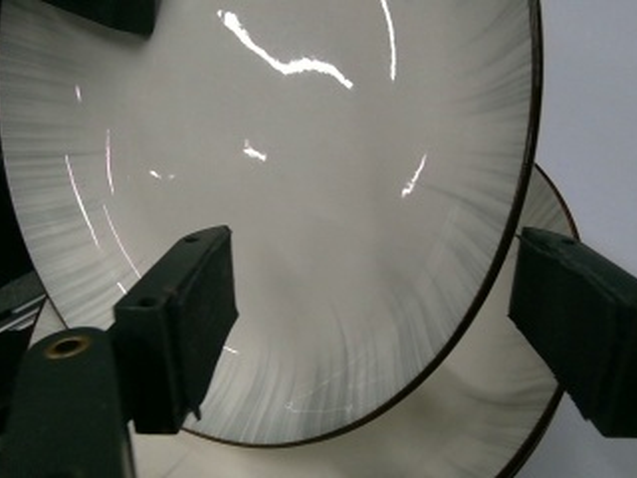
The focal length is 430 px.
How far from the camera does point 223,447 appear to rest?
0.138 m

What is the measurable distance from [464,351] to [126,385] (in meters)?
0.095

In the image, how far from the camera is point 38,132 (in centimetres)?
15.7

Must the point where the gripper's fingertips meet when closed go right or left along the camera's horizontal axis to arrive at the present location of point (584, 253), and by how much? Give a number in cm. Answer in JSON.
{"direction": "right", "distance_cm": 3.7}

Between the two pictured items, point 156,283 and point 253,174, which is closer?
point 156,283

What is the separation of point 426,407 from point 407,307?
0.135 ft

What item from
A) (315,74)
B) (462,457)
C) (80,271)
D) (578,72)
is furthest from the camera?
(578,72)

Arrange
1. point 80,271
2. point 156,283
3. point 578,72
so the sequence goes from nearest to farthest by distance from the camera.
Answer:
1. point 156,283
2. point 80,271
3. point 578,72

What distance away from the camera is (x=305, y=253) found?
13.3 cm

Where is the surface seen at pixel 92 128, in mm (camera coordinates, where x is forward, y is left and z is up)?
(157, 80, 39)

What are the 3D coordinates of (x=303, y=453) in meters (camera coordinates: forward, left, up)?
(0.131, 0.004, -0.065)

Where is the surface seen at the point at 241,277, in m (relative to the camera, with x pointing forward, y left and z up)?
(0.149, 0.026, -0.013)

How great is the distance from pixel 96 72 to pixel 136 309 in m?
0.114

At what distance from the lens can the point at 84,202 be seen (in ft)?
0.530

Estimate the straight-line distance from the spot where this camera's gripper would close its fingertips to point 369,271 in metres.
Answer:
0.005

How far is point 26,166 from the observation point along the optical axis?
0.522 feet

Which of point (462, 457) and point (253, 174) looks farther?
point (253, 174)

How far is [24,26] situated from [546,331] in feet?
0.588

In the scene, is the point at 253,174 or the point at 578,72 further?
the point at 578,72

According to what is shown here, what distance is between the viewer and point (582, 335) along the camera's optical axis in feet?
0.234

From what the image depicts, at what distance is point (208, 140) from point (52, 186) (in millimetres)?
63

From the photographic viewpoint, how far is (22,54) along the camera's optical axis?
0.492 feet

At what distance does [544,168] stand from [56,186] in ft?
0.670

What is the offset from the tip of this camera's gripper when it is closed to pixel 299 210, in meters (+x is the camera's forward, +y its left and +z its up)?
(0.022, 0.019, 0.015)

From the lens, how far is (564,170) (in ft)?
0.633

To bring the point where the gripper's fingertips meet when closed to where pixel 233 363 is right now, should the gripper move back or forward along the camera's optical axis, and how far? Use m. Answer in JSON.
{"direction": "forward", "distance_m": 0.030}

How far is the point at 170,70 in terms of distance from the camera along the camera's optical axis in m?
0.146
